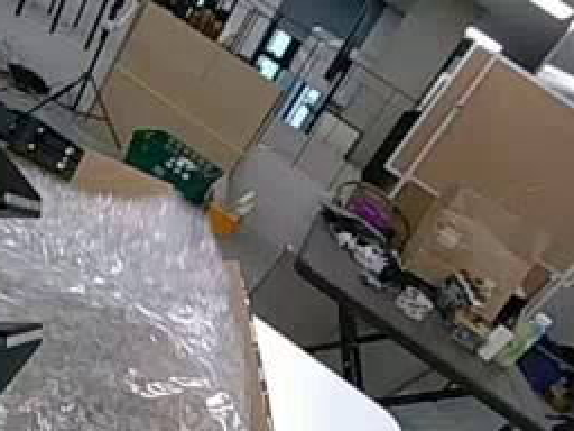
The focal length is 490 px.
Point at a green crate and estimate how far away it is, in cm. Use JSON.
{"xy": [171, 162], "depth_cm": 321.6}
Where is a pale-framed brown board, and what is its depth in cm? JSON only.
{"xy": [541, 158], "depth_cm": 297.7}
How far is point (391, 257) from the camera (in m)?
1.58
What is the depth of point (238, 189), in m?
3.52
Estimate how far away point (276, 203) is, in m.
3.51
